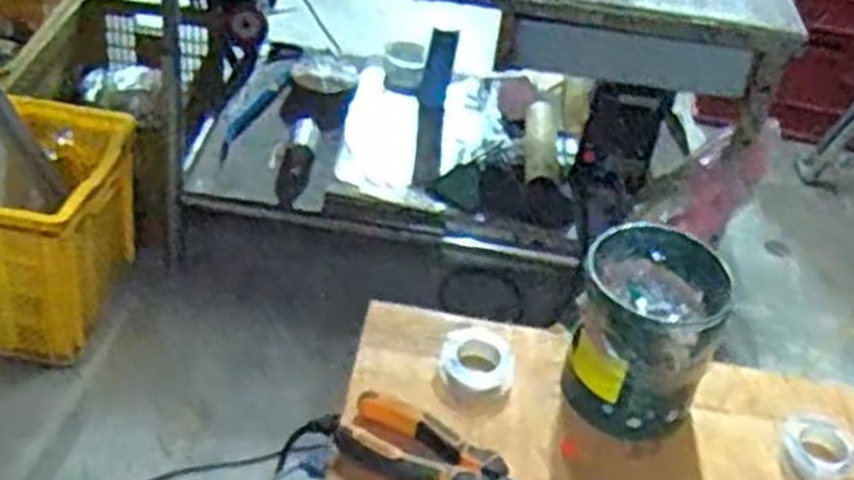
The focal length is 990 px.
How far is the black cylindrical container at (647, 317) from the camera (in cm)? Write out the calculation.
Edges: (668, 226), (629, 440)
Actual span ≈ 17.4 cm
Span in pixels = √((668 − 629)² + (440 − 226)²) = 218 px
Depth = focal length × actual span ÷ span in pixels = 990 × 17.4 ÷ 218 = 79.0 cm
